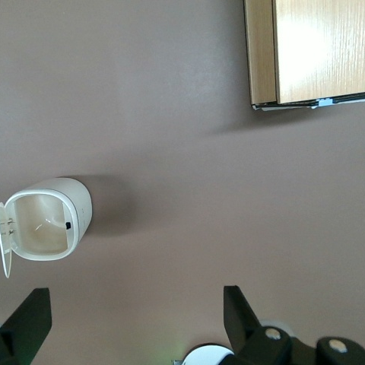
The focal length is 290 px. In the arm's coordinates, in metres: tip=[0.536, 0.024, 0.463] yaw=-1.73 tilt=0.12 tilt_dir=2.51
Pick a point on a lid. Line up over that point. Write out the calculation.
Lid: pixel (5, 240)
Spot straight below the gripper: (166, 156)
Offset right in the image ≈ -0.264 m
Offset up in the image ≈ -0.113 m
Image right, in the arm's axes = (cos(yaw), sin(yaw)) = (cos(-1.73), sin(-1.73)) = (-0.159, -0.987)
Image up, in the arm's axes = (-sin(yaw), cos(yaw)) = (0.987, -0.159)
Move = offset right × image right + offset up × image up = -0.264 × (-0.159, -0.987) + (-0.113) × (0.987, -0.159) = (-0.070, 0.279) m
New position = tip + move = (0.536, 0.024) + (-0.070, 0.279) = (0.466, 0.303) m
Length of the move = √((-0.070)² + 0.279²) = 0.288 m
Lined up to begin with (within 0.02 m)? 0.288 ≥ 0.02, so no
